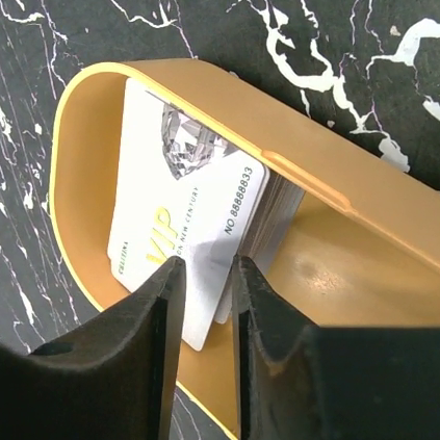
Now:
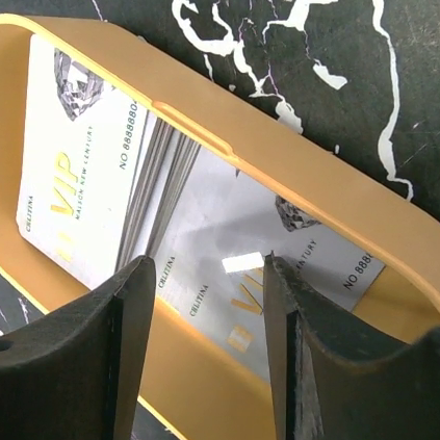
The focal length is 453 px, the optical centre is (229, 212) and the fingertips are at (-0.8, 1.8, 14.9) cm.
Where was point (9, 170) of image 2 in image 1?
[101, 203]
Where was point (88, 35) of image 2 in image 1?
[188, 80]
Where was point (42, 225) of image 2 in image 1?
[135, 270]
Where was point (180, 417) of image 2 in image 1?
out of view
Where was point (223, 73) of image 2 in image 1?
[321, 109]
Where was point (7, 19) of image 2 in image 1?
[110, 67]
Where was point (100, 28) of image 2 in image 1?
[198, 70]
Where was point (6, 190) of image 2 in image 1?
[97, 223]
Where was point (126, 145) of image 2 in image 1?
[234, 211]
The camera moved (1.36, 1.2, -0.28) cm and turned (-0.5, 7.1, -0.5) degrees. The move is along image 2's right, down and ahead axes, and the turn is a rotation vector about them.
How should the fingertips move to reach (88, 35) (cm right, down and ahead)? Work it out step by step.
Match in image 1: (188, 80)
Lens distortion: small
With the camera's turn undone = (188, 80) rotated by (0.5, -7.1, 0.5) degrees = (131, 73)
Shift in x = 131 - 88 = 43 px
Pixels from centre = 131 - 229 = -98 px
Depth = (focal length * move right - pixels from centre * move ahead) / shift = (453 * 1.36 - (-98) * (-0.28)) / 43 = (616.08 - 27.44) / 43 = 588.64 / 43 = 13.7 cm
Right of the camera = (x - centre x) * depth / focal length = (88 - 229) * 13.7 / 453 = -4.3 cm
Down from the camera = (y - centre y) * depth / focal length = (35 - 212) * 13.7 / 453 = -5.4 cm
Offset = (right, down, depth) - fingertips = (-4.3, -5.4, 13.7) - (-0.8, 1.8, 14.9) = (-3.5, -7.2, -1.2) cm
Is that point where the fingertips would close? no
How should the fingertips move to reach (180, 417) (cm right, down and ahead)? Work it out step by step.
Match in image 1: out of view, so can't triangulate
Depth ≈ 15.7 cm
Right of the camera = (x - centre x) * depth / focal length = (180 - 229) * 15.7 / 453 = -1.7 cm
Down from the camera = (y - centre y) * depth / focal length = (417 - 212) * 15.7 / 453 = 7.1 cm
Offset = (right, down, depth) - fingertips = (-1.7, 7.1, 15.7) - (-0.8, 1.8, 14.9) = (-0.9, 5.3, 0.8) cm
Is that point where the fingertips would close? no
